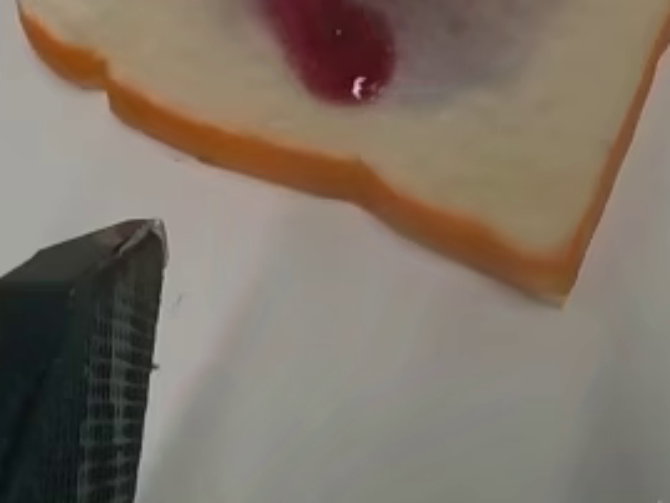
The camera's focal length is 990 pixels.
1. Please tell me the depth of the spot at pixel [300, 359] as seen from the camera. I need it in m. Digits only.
0.162
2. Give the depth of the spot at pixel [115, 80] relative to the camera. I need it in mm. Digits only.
183
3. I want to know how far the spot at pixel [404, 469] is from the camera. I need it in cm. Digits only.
15.0
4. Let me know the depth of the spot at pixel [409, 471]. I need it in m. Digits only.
0.150
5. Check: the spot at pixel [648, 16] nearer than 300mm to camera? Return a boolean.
True
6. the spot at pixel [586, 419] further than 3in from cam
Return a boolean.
True
